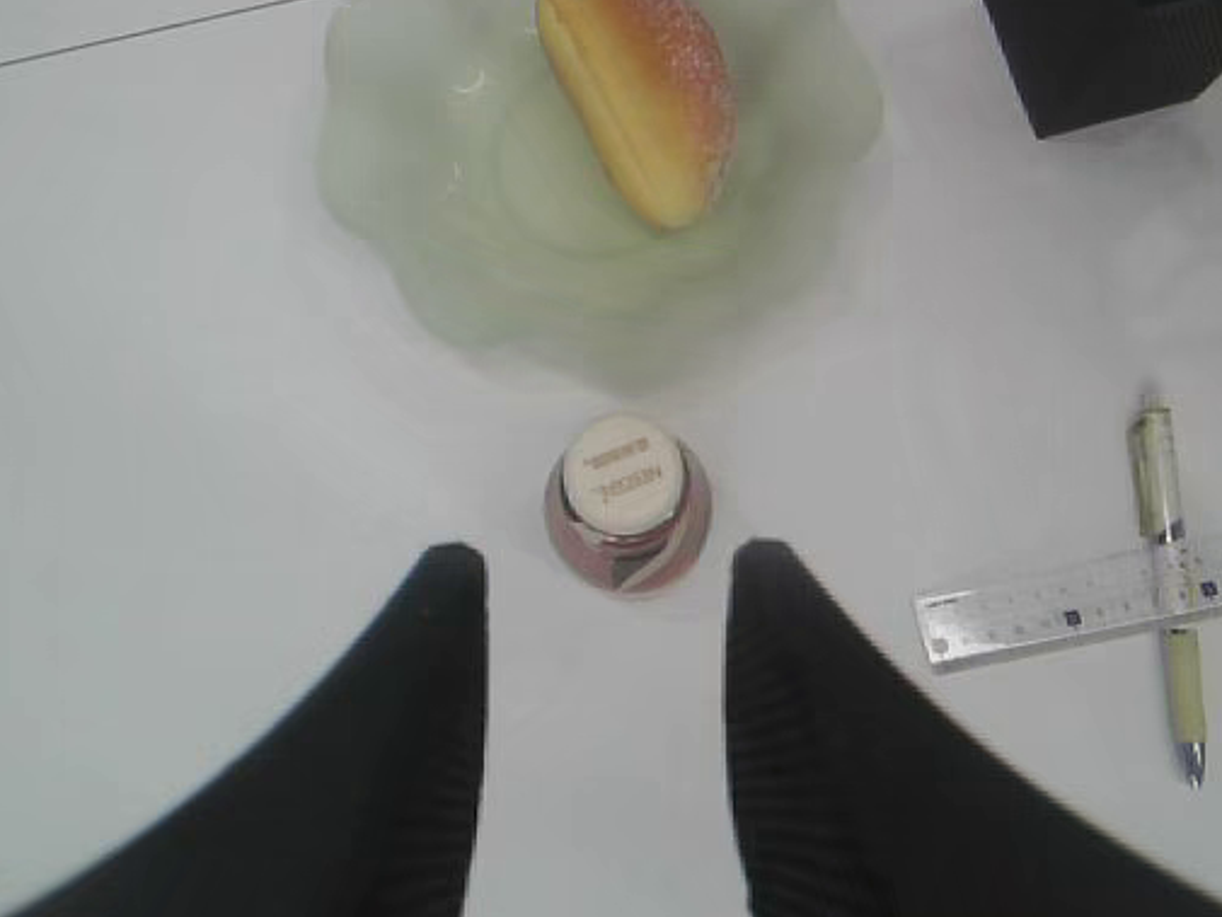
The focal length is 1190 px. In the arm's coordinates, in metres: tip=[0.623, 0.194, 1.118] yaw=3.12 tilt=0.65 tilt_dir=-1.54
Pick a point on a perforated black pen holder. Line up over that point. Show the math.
Perforated black pen holder: at (1102, 47)
Spot straight below the gripper: (633, 649)
Gap right in the picture ≈ 0.170 m
Gap up in the picture ≈ 0.211 m
Picture right, in the arm's axes = (cos(yaw), sin(yaw)) = (cos(3.12), sin(3.12)) = (-1.000, 0.022)
Picture up, in the arm's axes = (-sin(yaw), cos(yaw)) = (-0.022, -1.000)
Move = gap right × picture right + gap up × picture up = 0.170 × (-1.000, 0.022) + 0.211 × (-0.022, -1.000) = (-0.175, -0.207) m
Target = tip + move = (0.623, 0.194) + (-0.175, -0.207) = (0.448, -0.013) m
Distance to move = √((-0.175)² + (-0.207)²) = 0.271 m
Lined up to begin with (within 0.02 m)? 0.271 ≥ 0.02, so no
